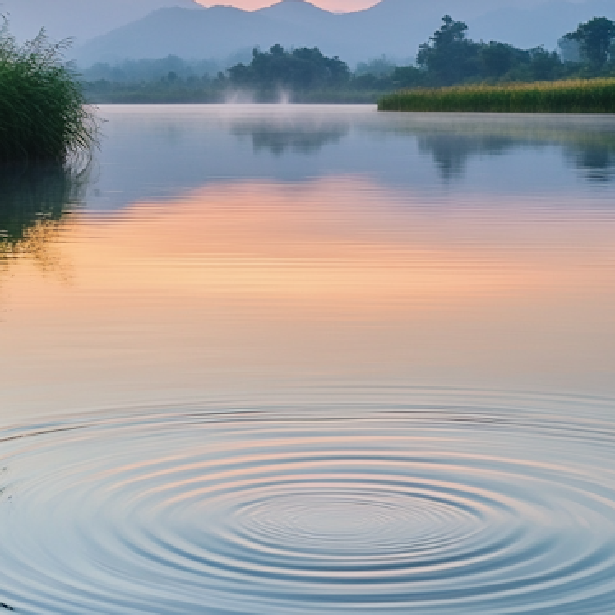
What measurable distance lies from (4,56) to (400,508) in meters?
19.4

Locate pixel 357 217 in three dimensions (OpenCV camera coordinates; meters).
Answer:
(0.48, -0.86, 14.31)

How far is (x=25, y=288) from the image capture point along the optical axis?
9324 millimetres

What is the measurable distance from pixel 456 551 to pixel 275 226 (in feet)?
31.3

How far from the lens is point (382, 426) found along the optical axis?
17.7 feet

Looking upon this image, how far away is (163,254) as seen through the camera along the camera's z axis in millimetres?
11301

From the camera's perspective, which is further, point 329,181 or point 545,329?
point 329,181

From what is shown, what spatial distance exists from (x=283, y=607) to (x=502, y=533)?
851 millimetres

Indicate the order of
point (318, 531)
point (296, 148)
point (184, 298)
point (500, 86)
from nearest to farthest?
point (318, 531)
point (184, 298)
point (296, 148)
point (500, 86)

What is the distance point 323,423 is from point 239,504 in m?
1.05

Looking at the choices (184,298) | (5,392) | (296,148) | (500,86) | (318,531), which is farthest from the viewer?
(500,86)

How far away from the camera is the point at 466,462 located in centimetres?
488

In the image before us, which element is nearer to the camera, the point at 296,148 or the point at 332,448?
the point at 332,448

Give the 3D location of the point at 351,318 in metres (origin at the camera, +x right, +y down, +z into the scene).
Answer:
(0.23, 0.06, 8.02)

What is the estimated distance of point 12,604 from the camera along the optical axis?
3639 mm

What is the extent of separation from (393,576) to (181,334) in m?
3.83

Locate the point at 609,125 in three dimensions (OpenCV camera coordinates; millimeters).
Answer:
(8911, -5362, 43950)

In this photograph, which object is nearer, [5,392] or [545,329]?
[5,392]

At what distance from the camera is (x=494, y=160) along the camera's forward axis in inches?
974

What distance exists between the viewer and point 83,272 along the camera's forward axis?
1019 centimetres

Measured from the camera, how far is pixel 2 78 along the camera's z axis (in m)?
21.7

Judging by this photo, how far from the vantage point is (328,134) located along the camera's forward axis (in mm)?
41621

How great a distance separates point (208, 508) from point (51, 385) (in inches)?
78.0
